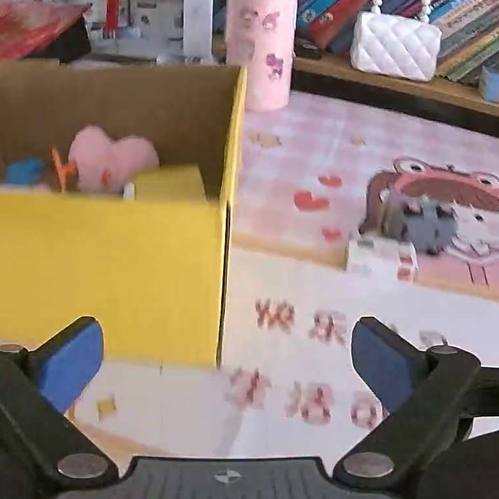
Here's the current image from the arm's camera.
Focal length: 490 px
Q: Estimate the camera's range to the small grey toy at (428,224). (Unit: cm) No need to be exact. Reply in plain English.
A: The range from the camera to the small grey toy at (428,224) is 37cm.
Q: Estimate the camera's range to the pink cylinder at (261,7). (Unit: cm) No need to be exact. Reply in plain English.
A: The range from the camera to the pink cylinder at (261,7) is 54cm.
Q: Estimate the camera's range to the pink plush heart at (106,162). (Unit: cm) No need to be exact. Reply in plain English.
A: The range from the camera to the pink plush heart at (106,162) is 39cm.
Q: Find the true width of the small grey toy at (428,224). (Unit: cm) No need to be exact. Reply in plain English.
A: The true width of the small grey toy at (428,224) is 4cm.
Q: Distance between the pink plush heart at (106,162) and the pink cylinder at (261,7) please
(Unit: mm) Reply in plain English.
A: The straight-line distance between the pink plush heart at (106,162) and the pink cylinder at (261,7) is 284mm.
